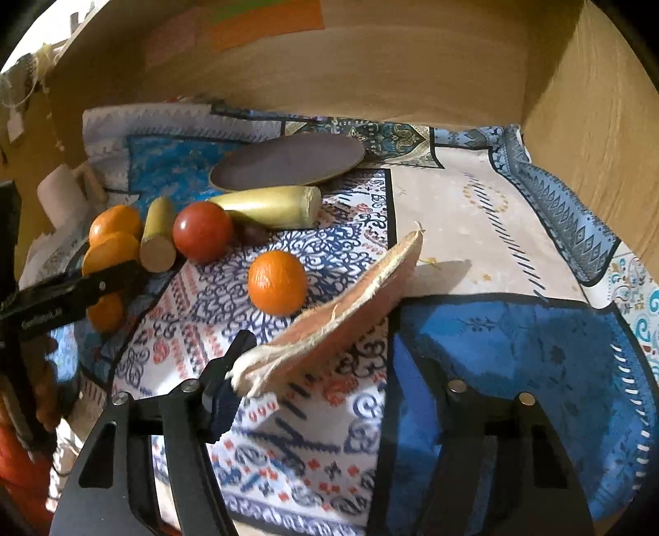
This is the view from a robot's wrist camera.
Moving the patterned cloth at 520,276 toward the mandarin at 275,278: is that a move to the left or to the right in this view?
left

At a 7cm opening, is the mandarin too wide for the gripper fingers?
no

